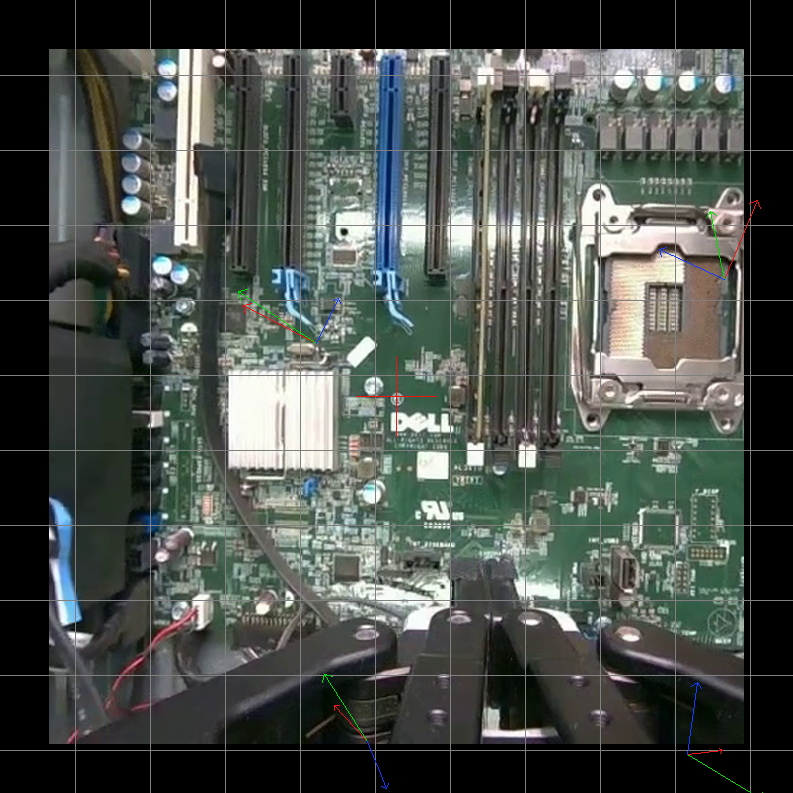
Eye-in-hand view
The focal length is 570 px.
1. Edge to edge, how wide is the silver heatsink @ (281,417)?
Approx. 46 millimetres
